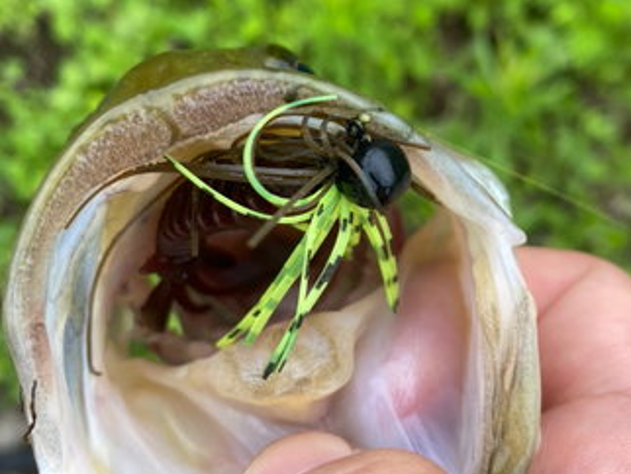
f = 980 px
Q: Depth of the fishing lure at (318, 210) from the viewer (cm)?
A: 13.5 centimeters.
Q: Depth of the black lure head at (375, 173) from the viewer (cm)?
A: 12.8 centimeters.
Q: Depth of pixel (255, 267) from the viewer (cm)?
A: 17.1 centimeters.
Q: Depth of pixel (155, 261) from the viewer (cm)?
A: 15.9 centimeters.
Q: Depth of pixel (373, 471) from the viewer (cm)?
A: 12.7 centimeters.
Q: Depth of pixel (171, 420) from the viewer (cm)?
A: 15.7 centimeters.
